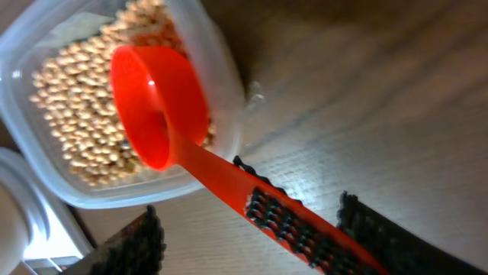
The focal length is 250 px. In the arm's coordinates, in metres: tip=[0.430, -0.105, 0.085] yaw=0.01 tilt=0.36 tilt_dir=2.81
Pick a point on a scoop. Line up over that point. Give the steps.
Scoop: at (163, 68)
Going straight down, the gripper lands at: (286, 145)
Gap right in the picture ~ -0.048 m
Gap up in the picture ~ 0.056 m
Picture right, in the arm's axes = (cos(yaw), sin(yaw)) = (cos(0.01), sin(0.01)) = (1.000, 0.010)
Picture up, in the arm's axes = (-sin(yaw), cos(yaw)) = (-0.010, 1.000)
Move = gap right * picture right + gap up * picture up = -0.048 * (1.000, 0.010) + 0.056 * (-0.010, 1.000) = (-0.049, 0.056) m
Goal = tip + move = (0.430, -0.105) + (-0.049, 0.056) = (0.381, -0.049) m
Distance to move = sqrt((-0.049)**2 + 0.056**2) = 0.074 m
Lined up before the move (within 0.02 m)? 0.074 >= 0.02, so no
